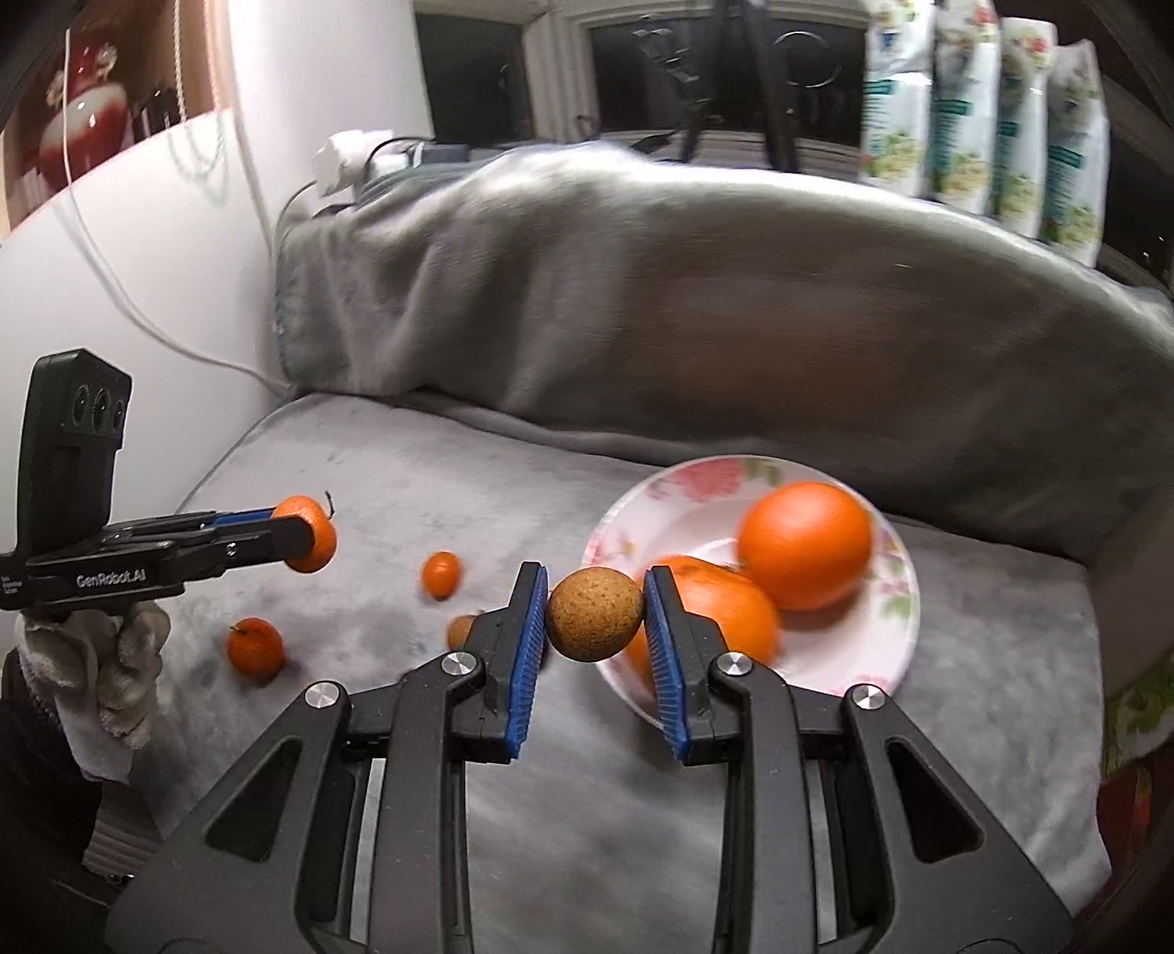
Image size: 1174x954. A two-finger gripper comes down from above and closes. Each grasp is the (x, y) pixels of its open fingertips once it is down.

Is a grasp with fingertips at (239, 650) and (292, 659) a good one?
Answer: Yes

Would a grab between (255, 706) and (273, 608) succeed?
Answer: Yes

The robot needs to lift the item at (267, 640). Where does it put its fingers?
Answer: [[222, 686], [307, 622]]

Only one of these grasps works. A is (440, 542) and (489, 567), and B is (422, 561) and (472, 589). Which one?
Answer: B

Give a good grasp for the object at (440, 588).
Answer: [[420, 565], [470, 591]]

